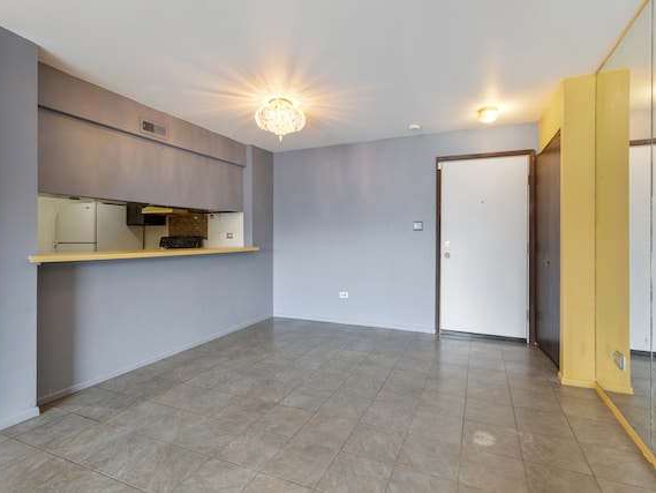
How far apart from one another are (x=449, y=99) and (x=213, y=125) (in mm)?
2577

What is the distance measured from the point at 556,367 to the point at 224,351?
10.9ft

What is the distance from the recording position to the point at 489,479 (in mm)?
1618

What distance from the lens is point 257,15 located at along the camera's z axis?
1.95 m

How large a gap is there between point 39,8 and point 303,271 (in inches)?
146

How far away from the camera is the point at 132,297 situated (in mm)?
3136

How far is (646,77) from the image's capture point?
1929mm

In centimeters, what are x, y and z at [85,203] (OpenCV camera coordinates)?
(-318, -56, 440)

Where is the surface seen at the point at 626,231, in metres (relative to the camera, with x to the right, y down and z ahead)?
(2.08, -0.10, 2.19)

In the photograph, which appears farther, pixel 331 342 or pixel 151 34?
pixel 331 342

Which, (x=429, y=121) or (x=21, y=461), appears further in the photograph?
(x=429, y=121)

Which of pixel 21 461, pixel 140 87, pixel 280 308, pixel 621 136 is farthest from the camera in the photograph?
pixel 280 308

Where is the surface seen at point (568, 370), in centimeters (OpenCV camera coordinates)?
(201, 103, 264)

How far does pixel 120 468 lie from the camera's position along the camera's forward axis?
1.78m

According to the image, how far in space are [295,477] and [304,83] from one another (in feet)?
9.12

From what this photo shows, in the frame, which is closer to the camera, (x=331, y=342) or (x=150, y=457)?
(x=150, y=457)

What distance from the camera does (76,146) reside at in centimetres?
275

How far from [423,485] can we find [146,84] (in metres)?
3.48

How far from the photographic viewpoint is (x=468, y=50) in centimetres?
226

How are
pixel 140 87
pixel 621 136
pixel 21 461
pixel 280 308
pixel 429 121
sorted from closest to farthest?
pixel 21 461
pixel 621 136
pixel 140 87
pixel 429 121
pixel 280 308

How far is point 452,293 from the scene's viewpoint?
4.06m

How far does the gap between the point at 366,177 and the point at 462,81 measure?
1.93 m

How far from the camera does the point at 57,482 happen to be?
1.69 m
